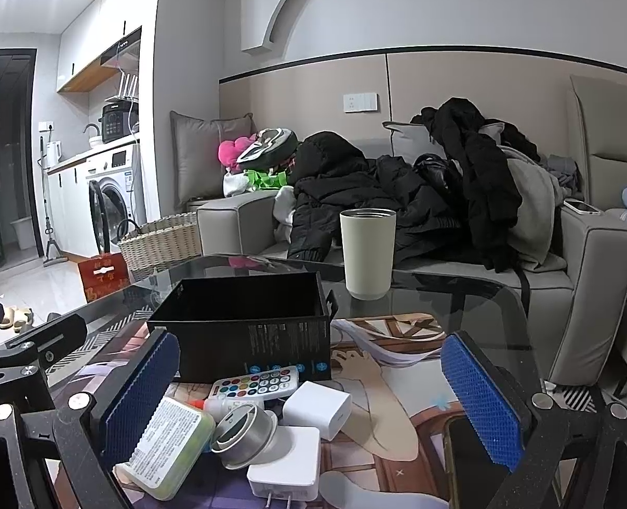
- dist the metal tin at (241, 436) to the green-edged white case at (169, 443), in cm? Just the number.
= 5.6
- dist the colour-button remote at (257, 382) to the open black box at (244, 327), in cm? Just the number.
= 5.4
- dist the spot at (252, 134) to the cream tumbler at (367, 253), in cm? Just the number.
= 145.1
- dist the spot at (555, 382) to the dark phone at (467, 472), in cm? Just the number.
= 81.1
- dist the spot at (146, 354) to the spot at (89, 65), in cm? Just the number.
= 283.4
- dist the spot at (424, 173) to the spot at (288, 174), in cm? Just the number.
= 63.6
